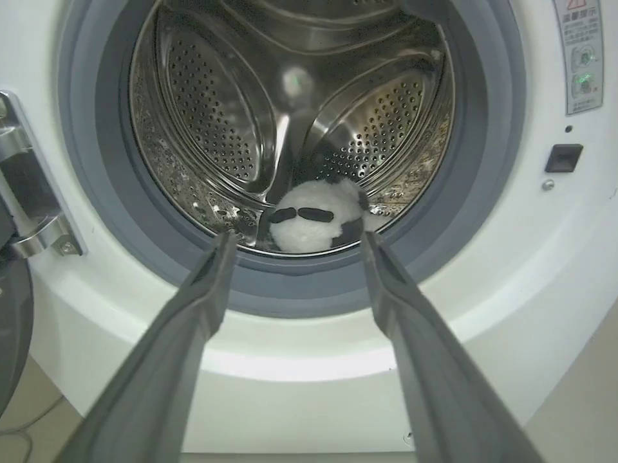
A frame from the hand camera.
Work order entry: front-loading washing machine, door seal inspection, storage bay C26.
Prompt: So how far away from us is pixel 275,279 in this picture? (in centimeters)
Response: 35.5 centimetres.

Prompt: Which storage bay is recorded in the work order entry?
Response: Bay C26

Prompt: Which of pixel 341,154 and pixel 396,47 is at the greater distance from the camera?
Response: It would be pixel 341,154.

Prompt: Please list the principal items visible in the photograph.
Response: Washing machine, plush item, gripper fingers, cable

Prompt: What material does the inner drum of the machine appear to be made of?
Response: Perforated, shiny metal

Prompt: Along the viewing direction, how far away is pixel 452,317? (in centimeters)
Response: Somewhere near 32.4 centimetres.

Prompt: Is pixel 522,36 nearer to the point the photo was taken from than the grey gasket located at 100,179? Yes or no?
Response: yes

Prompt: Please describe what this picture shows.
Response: The picture shows an open front-loading washing machine with a fluffy black-and-white item lying at the bottom of its metal drum, while two dark gripper fingers extend towards the opening.

